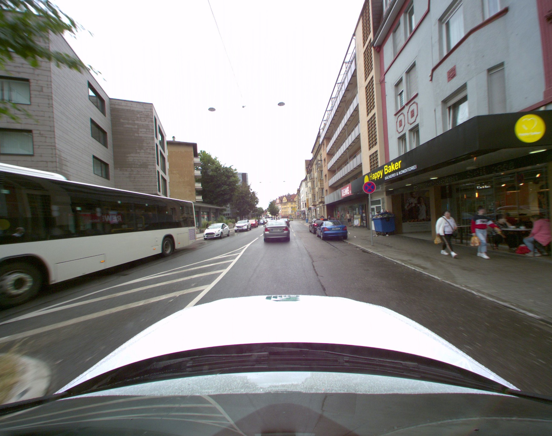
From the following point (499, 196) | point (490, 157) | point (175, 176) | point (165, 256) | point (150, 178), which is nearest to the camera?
point (490, 157)

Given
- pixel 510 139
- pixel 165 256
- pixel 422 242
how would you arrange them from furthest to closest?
pixel 165 256 > pixel 422 242 > pixel 510 139

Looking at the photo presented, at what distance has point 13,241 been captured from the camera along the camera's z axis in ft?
15.0

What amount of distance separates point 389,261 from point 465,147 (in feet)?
12.6

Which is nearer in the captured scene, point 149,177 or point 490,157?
point 490,157

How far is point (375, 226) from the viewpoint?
14220 mm

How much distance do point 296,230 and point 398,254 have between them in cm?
1694

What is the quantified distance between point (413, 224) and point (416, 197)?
1.77m

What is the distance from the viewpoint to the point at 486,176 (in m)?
7.89

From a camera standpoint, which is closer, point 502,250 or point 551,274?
point 551,274

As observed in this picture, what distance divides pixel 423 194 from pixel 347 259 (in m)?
10.1

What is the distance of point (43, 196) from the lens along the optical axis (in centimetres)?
687

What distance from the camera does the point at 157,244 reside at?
936cm

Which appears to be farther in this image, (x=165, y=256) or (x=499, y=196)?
(x=499, y=196)

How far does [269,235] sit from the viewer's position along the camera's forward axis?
1269 centimetres

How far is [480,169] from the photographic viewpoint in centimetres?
725

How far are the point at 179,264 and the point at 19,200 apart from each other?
16.4ft

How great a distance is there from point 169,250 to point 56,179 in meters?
5.67

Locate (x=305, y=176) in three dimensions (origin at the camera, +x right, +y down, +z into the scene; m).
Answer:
(8.75, -13.54, 69.78)

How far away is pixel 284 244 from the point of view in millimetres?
11844

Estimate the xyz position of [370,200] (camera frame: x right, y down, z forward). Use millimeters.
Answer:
(8052, -1436, 18413)

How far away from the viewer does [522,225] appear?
6444 mm

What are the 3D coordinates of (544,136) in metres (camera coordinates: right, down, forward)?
(6.31, -1.89, 4.93)
